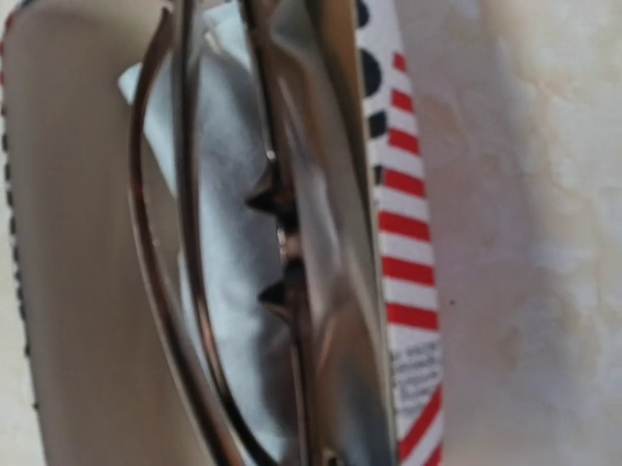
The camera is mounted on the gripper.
Find the pale blue cloth. Give the pixel, then the depth in centimeters. Don't guess: give "unknown" if it isn't shown.
(225,244), 12.6 cm
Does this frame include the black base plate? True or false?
false
what is distance of point (244,406) to the camera
Measure in centimeters.
12.5 cm
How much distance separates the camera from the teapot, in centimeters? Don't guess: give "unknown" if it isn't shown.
unknown
